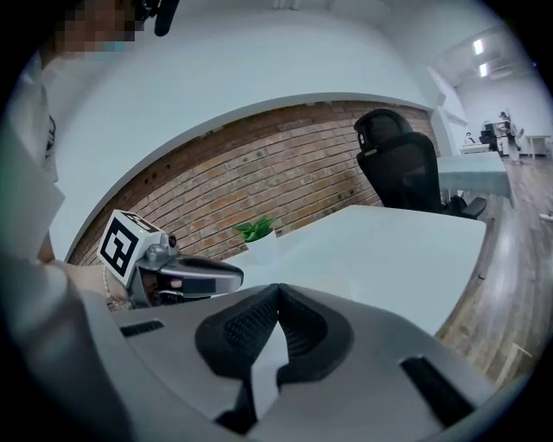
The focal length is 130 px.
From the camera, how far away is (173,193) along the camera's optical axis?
0.66 meters

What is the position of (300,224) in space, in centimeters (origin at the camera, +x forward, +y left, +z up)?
(79.6, -13.3, -2.1)

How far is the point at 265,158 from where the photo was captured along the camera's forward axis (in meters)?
0.71

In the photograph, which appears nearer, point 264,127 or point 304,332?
point 304,332

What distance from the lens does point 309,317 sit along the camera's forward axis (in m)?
0.07

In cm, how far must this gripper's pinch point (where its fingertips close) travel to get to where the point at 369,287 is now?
20.6

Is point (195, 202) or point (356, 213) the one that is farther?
point (195, 202)

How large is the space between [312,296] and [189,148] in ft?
3.02

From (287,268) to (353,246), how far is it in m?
0.20

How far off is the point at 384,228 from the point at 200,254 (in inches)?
36.42

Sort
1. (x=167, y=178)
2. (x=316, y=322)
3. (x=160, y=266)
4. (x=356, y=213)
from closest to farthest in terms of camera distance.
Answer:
1. (x=316, y=322)
2. (x=160, y=266)
3. (x=356, y=213)
4. (x=167, y=178)

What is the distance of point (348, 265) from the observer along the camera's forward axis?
0.28m

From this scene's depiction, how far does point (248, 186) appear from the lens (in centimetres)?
72.1

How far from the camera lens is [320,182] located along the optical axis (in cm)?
77.9

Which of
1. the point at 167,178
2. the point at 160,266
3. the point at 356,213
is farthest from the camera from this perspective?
the point at 167,178

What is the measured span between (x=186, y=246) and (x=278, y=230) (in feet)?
1.95

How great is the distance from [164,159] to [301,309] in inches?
39.57

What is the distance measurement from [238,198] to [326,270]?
60.4 centimetres

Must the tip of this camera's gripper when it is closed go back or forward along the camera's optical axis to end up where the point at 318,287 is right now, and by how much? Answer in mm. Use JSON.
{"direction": "forward", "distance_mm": 143}

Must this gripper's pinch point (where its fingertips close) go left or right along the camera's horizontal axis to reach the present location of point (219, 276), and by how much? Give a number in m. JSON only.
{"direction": "left", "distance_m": 0.061}

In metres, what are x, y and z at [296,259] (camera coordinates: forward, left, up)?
(0.395, -0.056, -0.121)

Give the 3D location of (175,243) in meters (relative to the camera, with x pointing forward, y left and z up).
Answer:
(0.180, 0.168, -0.037)

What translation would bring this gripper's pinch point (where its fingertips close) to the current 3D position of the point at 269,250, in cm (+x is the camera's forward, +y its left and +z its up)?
(30.3, 2.3, -4.4)

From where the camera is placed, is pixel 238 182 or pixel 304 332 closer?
pixel 304 332

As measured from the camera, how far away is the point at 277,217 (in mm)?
771

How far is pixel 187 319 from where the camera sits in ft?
0.15

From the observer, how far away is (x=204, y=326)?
0.04 metres
